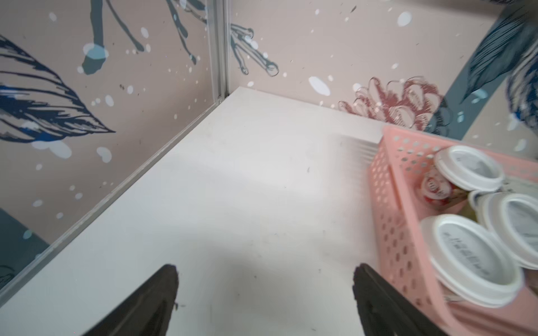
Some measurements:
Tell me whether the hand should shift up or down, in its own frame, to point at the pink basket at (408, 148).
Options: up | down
down
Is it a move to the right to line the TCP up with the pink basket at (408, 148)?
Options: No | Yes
Yes
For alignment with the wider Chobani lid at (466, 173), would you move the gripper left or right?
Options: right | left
right
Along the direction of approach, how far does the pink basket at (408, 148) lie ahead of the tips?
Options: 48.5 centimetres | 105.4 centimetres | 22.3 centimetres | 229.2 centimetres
22.3 centimetres
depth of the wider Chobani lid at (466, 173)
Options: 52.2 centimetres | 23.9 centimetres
23.9 centimetres
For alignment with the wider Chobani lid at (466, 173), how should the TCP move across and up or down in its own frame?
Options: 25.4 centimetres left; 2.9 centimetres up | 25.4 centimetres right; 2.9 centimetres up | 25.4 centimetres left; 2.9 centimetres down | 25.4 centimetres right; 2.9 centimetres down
25.4 centimetres right; 2.9 centimetres down
